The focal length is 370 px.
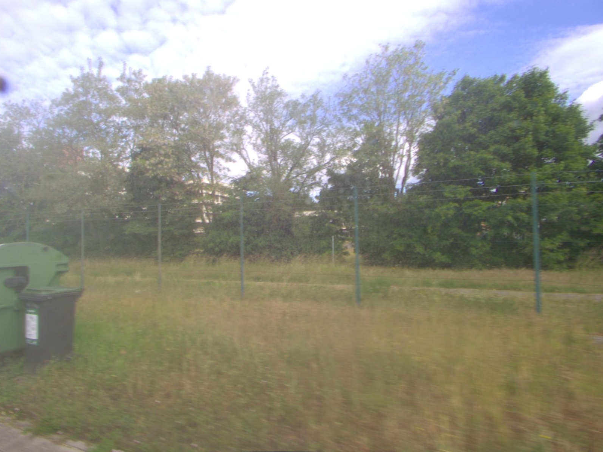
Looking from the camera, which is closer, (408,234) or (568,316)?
(568,316)

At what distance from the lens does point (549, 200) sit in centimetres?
1557

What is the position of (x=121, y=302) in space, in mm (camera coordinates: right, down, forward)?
(-4066, 1655, 8079)

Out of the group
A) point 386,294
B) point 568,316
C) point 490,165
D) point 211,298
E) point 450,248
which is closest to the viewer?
point 568,316

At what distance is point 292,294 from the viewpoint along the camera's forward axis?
9.21 meters

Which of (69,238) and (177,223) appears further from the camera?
(69,238)

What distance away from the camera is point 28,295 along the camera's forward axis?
155 inches

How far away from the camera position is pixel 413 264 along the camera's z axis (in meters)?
20.2

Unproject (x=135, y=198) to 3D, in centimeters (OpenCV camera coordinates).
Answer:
(-1253, -201, 2720)

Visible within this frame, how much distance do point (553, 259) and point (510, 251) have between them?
76.7 inches

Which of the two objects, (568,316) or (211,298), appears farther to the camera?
(211,298)

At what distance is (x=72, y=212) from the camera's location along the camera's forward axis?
88.0 ft

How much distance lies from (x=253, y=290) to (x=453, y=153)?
1333 centimetres

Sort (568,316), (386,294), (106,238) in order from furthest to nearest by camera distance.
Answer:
(106,238), (386,294), (568,316)

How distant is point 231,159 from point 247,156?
129cm

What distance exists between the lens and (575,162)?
16.4m

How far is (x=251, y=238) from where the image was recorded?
2179 cm

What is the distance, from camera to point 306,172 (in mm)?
24015

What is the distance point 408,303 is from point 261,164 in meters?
20.5

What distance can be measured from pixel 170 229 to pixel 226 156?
586 cm

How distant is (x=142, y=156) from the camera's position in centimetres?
2261

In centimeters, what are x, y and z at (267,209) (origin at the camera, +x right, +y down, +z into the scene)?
(-224, -106, 2430)

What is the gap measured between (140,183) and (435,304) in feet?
77.0
